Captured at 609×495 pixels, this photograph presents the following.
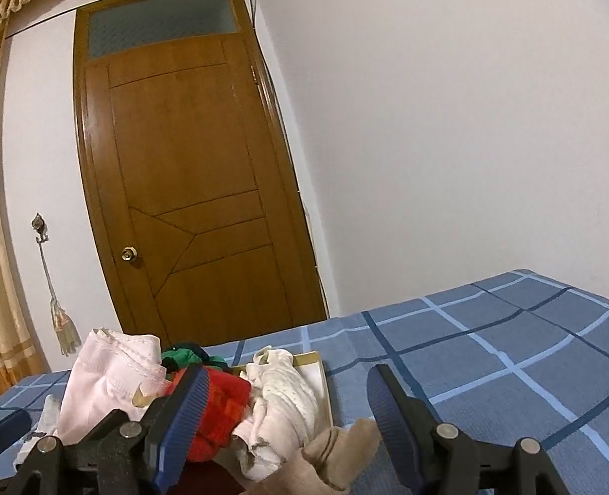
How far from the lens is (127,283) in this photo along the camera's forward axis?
42.69 inches

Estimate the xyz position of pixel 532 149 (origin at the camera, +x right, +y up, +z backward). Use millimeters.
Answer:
(427, 200, -438)

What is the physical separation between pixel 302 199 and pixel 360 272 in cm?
42.6

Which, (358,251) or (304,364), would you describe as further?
(358,251)

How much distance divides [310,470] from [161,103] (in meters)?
1.384

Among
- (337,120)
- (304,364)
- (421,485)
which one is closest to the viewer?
(421,485)

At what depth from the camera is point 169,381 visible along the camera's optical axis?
171 millimetres

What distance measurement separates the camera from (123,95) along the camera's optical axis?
1.047m

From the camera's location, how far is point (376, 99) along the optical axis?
2.695ft

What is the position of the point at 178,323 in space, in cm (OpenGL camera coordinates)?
(-52.4, -30.7, -116.6)

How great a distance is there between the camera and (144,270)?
111.2 cm

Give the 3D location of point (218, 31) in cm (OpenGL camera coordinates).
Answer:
(-39.9, 109.8, -120.5)

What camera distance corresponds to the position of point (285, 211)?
1.339 m

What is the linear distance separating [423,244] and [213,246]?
2.669 feet

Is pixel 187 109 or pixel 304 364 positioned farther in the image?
pixel 187 109

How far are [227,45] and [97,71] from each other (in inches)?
24.15

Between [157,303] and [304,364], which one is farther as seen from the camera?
[157,303]

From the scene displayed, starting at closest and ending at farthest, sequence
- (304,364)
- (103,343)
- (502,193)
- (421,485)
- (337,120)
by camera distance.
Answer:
(421,485)
(103,343)
(304,364)
(502,193)
(337,120)

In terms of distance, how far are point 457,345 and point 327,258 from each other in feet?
3.605

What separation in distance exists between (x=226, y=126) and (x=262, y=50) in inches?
18.76

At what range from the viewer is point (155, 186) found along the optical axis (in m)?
1.125

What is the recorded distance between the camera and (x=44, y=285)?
928 mm

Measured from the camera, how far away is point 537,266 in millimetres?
484
